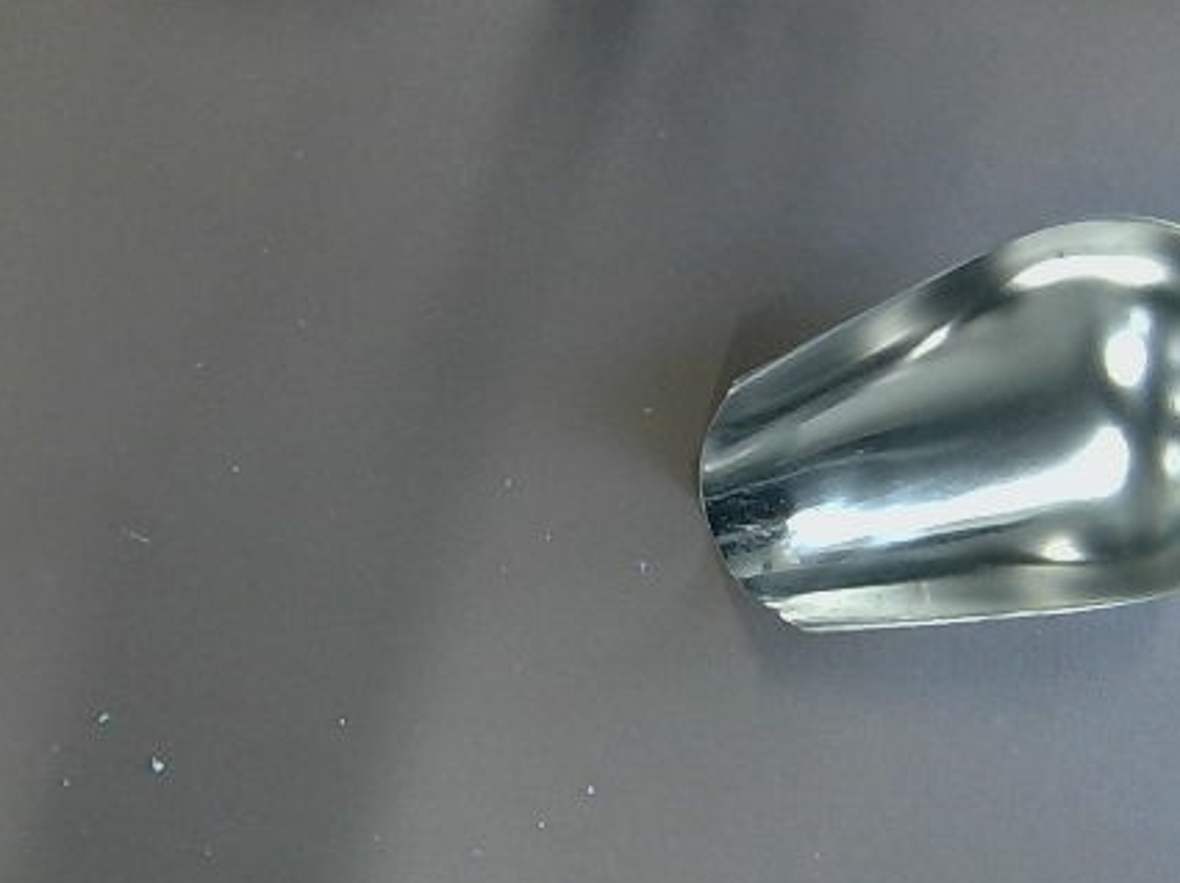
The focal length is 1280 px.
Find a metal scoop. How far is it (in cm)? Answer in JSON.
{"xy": [1059, 429], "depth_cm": 32.2}
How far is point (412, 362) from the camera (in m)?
0.352
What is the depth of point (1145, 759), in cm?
35.2
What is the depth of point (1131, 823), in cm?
35.1
